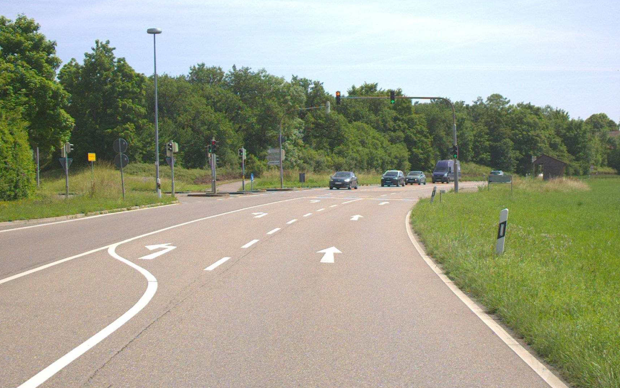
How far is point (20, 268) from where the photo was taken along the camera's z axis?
18.9m

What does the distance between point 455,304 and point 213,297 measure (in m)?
3.01

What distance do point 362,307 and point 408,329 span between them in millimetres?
2245

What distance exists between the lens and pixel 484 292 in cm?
1563

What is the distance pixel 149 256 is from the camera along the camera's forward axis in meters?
22.5

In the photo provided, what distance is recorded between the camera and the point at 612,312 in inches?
477

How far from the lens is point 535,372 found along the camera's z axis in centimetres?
983

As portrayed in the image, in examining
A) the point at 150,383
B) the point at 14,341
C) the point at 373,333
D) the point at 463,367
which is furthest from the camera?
the point at 373,333

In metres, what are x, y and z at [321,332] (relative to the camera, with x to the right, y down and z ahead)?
(0.11, 1.34, 12.04)

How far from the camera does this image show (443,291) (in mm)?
16790

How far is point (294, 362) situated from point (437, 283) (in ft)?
26.7

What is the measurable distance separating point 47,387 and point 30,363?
1076mm

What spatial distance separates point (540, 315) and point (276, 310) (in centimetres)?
326

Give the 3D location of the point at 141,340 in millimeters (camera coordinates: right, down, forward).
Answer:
(-1540, 1335, 11313)

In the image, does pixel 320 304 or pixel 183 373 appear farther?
pixel 320 304

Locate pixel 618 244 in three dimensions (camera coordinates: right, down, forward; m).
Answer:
(5.97, 0.96, 23.99)

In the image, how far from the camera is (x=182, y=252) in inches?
939

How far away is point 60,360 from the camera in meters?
10.1

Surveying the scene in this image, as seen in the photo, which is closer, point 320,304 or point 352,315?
point 352,315

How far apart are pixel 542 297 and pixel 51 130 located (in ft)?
178

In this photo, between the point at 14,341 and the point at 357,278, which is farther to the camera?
the point at 357,278

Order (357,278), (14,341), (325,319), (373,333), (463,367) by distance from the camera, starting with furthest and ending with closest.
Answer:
1. (357,278)
2. (325,319)
3. (373,333)
4. (14,341)
5. (463,367)

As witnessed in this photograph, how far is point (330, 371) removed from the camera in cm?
969
